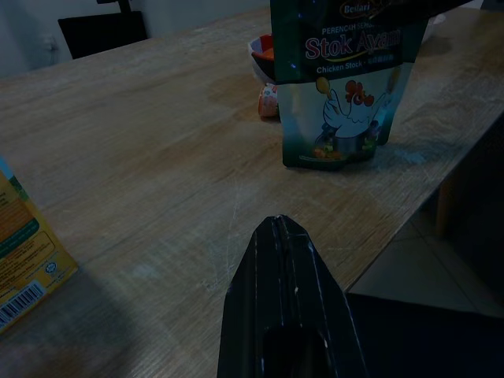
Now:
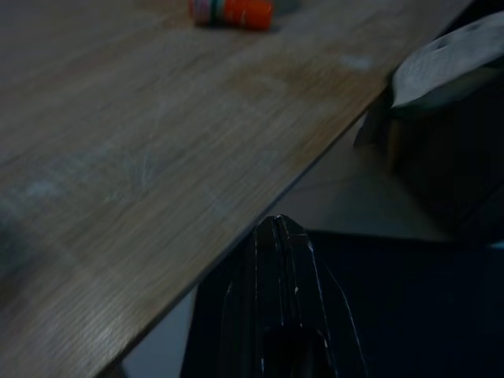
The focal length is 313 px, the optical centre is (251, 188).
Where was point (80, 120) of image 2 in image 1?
[171, 209]
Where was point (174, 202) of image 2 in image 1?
hidden
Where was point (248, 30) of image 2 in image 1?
hidden
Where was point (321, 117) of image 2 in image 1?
[380, 213]
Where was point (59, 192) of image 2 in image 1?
[158, 276]
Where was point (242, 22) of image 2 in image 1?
hidden
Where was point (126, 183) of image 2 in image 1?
[213, 271]
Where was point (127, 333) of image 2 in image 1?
out of view
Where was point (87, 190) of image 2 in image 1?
[181, 276]
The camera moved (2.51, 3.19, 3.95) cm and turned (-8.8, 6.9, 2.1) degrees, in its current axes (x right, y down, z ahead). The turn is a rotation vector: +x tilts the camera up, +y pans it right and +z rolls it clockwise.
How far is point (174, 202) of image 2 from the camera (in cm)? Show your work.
In image 1: hidden, so can't triangulate
Depth ≈ 19.7 cm
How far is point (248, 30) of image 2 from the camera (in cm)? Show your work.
In image 1: hidden, so can't triangulate
Depth ≈ 34.9 cm
